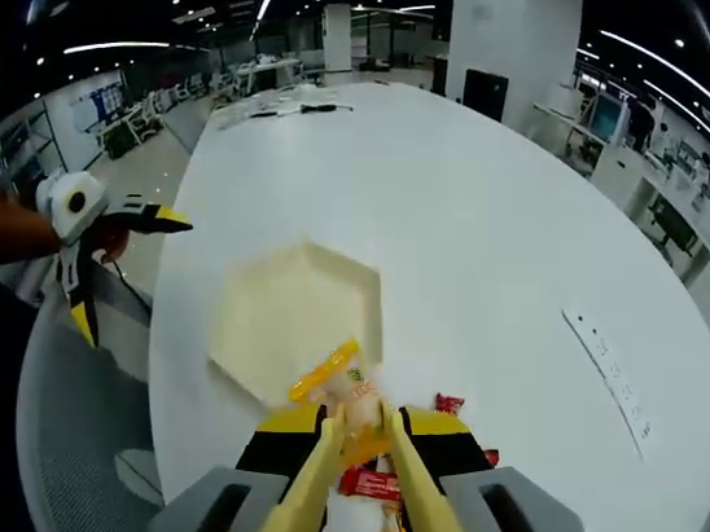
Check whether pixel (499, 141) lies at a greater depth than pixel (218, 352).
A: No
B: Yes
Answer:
B
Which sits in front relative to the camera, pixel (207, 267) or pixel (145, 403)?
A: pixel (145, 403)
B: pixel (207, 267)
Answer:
A
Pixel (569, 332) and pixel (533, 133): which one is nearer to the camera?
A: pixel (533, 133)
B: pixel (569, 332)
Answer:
B
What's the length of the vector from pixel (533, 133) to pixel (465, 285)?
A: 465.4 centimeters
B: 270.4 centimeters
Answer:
B
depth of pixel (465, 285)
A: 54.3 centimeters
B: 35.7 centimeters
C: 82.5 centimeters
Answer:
B
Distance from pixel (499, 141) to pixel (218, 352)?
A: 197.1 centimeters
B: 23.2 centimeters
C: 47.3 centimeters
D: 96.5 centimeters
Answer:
D
